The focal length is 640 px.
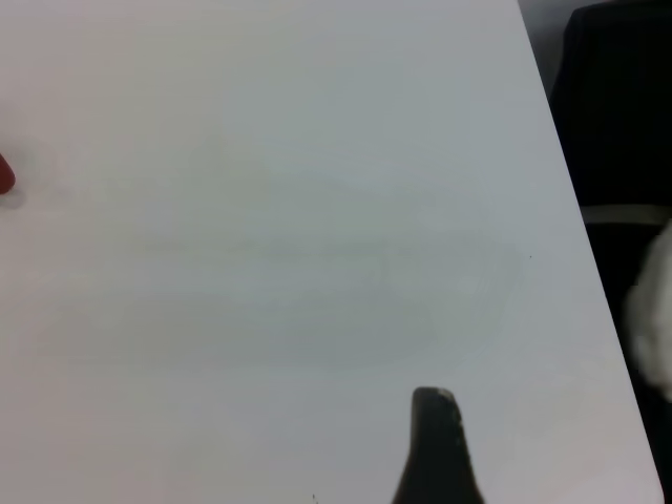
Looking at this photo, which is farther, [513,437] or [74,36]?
[74,36]

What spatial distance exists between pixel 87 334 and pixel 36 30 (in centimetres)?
33.7

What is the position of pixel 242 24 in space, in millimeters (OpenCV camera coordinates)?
(-91, -240, 662)

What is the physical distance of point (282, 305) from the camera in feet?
1.665

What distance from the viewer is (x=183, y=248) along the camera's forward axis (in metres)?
0.526

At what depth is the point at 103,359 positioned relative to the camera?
0.474 metres

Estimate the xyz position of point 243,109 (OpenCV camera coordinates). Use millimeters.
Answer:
(-82, -140, 605)

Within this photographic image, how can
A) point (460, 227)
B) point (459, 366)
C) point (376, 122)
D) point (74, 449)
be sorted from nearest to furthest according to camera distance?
point (74, 449) → point (459, 366) → point (460, 227) → point (376, 122)

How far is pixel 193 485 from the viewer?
1.428ft

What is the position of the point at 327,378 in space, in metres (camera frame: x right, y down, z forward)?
(-0.002, 0.091, 0.480)

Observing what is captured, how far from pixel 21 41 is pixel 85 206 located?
0.692 feet

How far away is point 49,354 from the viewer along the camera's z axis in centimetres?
47.3

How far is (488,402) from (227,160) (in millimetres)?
303

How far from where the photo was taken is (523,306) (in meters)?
0.523

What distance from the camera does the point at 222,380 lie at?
473 millimetres

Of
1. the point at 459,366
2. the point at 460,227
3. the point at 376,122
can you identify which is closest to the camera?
the point at 459,366

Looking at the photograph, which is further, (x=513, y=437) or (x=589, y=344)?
(x=589, y=344)

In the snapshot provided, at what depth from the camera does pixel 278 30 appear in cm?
66.1

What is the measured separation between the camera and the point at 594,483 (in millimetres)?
457

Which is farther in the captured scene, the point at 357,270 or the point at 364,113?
the point at 364,113

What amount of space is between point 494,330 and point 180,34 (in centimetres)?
42.2

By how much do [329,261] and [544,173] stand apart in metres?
0.224

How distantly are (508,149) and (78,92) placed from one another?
406 millimetres
